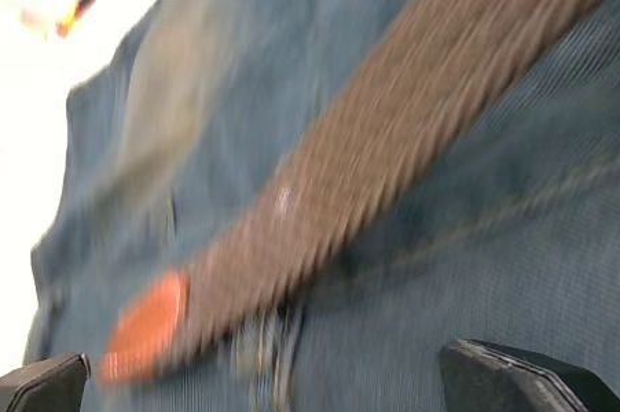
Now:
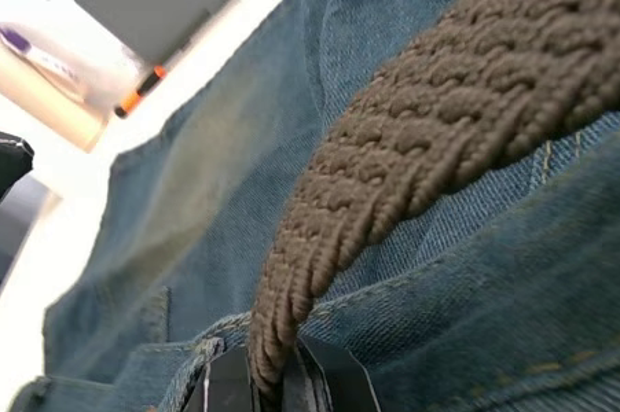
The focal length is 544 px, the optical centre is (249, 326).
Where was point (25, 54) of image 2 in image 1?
out of view
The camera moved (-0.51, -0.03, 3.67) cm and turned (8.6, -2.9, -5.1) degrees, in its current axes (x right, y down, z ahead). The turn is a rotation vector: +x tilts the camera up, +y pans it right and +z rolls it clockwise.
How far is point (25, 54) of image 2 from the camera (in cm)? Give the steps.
Match in image 1: out of view, so can't triangulate
Estimated depth ~ 75.7 cm
